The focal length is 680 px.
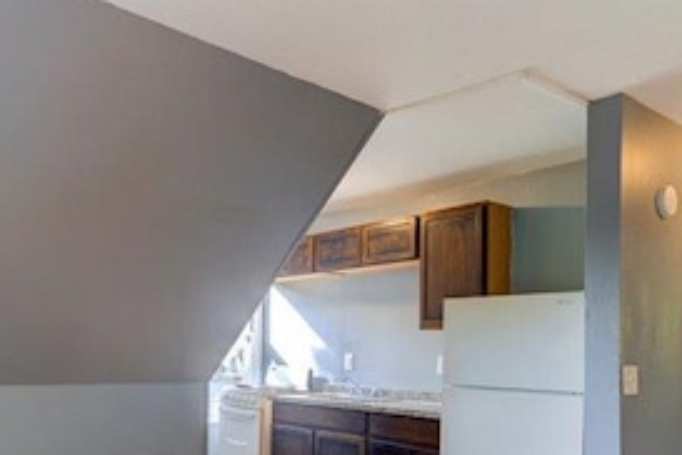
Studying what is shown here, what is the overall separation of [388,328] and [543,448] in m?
1.91

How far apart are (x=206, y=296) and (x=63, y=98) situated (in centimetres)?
152

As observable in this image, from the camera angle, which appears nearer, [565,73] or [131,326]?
[565,73]

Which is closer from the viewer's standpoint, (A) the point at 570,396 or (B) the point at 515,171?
(A) the point at 570,396

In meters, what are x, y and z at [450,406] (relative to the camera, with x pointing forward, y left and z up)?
(3.55, -0.55, -0.93)

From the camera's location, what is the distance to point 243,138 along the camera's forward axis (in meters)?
2.89

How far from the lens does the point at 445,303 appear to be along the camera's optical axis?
3.72 meters

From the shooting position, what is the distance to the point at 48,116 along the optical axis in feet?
7.70

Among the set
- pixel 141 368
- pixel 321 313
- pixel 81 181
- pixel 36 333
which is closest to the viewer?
pixel 81 181

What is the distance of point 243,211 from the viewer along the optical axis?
3.24m

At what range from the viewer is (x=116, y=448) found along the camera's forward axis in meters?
3.69

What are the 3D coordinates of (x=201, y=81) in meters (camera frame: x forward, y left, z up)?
(2.56, 0.53, 0.52)

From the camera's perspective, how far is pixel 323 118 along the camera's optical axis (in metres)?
3.06

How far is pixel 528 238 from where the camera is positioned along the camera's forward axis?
4314 millimetres

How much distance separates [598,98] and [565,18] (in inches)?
32.0

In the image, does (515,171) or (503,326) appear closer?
(503,326)

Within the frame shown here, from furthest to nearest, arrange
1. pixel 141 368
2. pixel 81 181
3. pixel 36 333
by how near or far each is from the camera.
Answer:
pixel 141 368, pixel 36 333, pixel 81 181

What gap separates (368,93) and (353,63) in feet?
1.03

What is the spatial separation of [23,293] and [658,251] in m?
2.84

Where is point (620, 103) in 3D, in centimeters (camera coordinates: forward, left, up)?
(319, -111, 47)

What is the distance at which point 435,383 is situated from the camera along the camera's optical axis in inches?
185

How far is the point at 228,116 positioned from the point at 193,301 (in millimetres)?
1208

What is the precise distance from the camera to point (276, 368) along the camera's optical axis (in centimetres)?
573
